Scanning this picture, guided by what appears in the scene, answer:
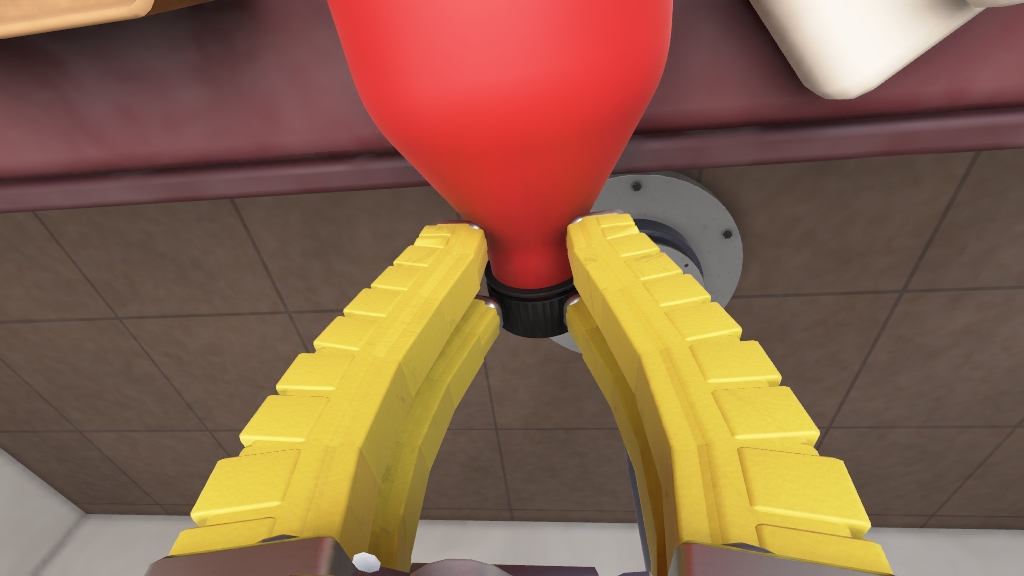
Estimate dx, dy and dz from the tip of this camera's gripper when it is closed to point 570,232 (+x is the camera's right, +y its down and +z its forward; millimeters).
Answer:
(11, -14, -19)

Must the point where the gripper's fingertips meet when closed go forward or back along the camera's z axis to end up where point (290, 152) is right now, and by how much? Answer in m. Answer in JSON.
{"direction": "forward", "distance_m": 0.047}

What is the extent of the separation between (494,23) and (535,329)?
10.3 centimetres

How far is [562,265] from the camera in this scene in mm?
149

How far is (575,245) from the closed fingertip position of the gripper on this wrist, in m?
0.030

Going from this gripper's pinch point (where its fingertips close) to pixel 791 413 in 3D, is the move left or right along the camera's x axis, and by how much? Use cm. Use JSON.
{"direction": "right", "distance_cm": 3.8}

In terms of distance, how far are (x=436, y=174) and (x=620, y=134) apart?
1.99 inches

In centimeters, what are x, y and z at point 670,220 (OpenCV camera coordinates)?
(35.4, -15.1, 94.8)

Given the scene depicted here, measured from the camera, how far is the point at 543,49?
86mm

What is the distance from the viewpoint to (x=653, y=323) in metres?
0.089

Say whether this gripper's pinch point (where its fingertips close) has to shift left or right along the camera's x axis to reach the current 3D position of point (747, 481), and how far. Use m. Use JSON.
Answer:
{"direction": "right", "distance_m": 0.027}

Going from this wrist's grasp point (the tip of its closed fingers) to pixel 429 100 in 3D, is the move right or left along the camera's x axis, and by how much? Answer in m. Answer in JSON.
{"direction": "left", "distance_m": 0.024}

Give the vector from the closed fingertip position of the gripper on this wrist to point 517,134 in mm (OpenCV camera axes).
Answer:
(-5, -32, -50)

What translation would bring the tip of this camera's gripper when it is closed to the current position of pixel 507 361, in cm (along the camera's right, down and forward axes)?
(-2.0, 22.8, 115.3)

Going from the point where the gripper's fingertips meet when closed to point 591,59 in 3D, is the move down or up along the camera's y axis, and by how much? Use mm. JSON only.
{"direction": "up", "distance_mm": 45}

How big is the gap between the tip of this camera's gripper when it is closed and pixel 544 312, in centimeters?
1.5

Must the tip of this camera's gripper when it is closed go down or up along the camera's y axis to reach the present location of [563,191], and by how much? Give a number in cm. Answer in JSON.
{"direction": "up", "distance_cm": 2.4}

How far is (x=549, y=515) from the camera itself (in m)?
1.822

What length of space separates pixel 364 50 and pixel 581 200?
0.068 meters

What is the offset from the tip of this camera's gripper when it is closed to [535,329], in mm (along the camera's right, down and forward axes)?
(3, 19, 13)
